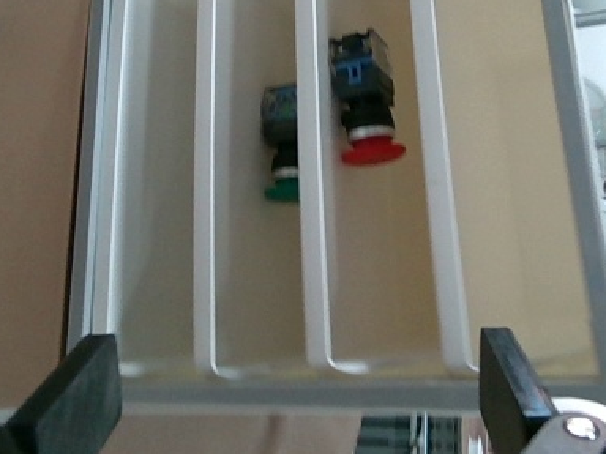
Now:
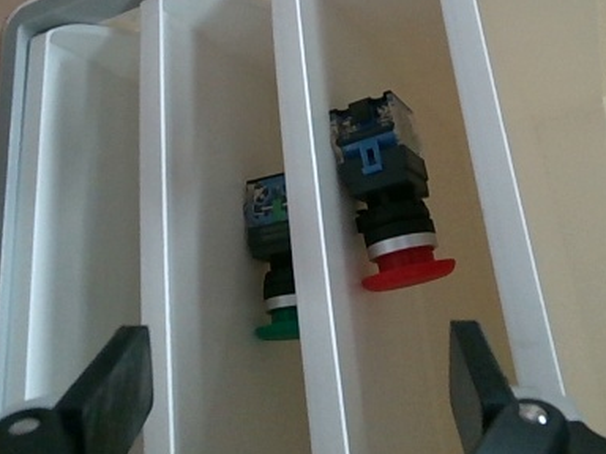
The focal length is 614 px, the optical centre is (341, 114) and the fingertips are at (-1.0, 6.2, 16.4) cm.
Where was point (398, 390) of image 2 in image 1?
[361, 235]
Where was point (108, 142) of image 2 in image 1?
[165, 54]
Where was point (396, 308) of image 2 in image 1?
[364, 177]
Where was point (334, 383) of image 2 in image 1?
[319, 229]
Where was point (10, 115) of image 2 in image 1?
[100, 29]
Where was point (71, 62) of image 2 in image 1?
out of view
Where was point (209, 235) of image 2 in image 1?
[238, 123]
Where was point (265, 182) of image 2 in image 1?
[279, 90]
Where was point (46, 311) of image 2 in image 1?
[125, 170]
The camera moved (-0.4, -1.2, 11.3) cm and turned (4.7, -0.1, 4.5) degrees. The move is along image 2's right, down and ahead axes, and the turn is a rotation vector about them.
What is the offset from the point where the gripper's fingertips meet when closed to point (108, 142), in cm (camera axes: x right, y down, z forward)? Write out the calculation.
In image 1: (165, 54)
Lens distortion: small
Without the rotation = (165, 54) rotated by (-4.7, 0.1, -4.5) degrees = (165, 118)
Disparity in x = 165 − 108 = 57 px
Pixels from centre = 165 − 341 = -176 px
Depth = (focal length × move right − pixels from centre × move ahead) / disparity = (614 × (-0.4) − (-176) × 11.3) / 57 = (-245.6 − (-1988.8)) / 57 = 1743.2 / 57 = 30.6 cm
Right of the camera = (x − centre x) × depth / focal length = (108 − 341) × 30.6 / 614 = -11.6 cm
Down from the camera = (y − centre y) × depth / focal length = (142 − 114) × 30.6 / 614 = 1.4 cm
Offset = (right, down, depth) − fingertips = (-11.6, 1.4, 30.6) − (-1.0, 6.2, 16.4) = (-10.6, -4.8, 14.2) cm
Between the fingers? no
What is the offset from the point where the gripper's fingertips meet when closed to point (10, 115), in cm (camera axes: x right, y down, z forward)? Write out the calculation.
In image 1: (100, 29)
Lens distortion: small
Without the rotation = (100, 29) rotated by (-4.7, 0.1, -4.5) degrees = (99, 99)
Disparity in x = 99 − 10 = 89 px
Pixels from centre = 99 − 341 = -242 px
Depth = (focal length × move right − pixels from centre × move ahead) / disparity = (614 × (-0.4) − (-242) × 11.3) / 89 = (-245.6 − (-2734.6)) / 89 = 2489 / 89 = 28.0 cm
Right of the camera ≈ -15.3 cm
Down from the camera ≈ 0.1 cm
Offset = (right, down, depth) − fingertips = (-15.3, 0.1, 28.0) − (-1.0, 6.2, 16.4) = (-14.3, -6.1, 11.6) cm
Between the fingers? no
